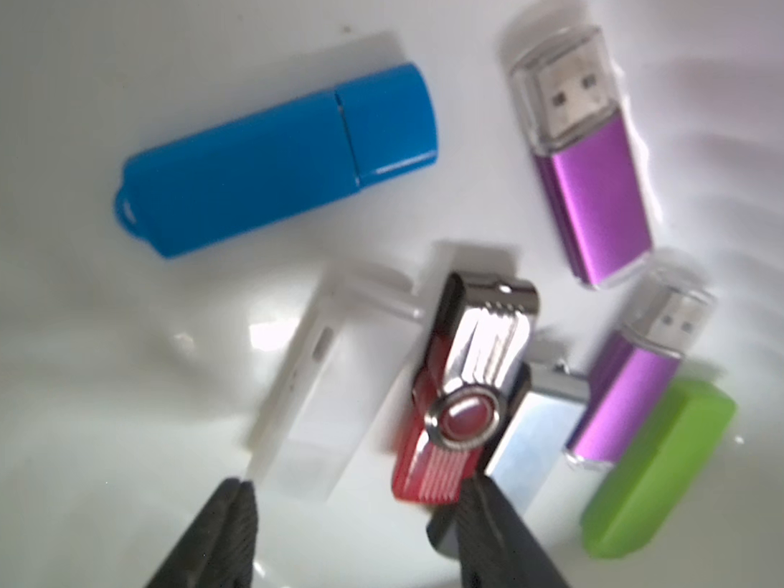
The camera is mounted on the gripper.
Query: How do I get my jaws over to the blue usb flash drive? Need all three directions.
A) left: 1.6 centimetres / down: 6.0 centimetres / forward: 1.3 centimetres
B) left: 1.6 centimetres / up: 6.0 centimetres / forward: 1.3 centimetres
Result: B
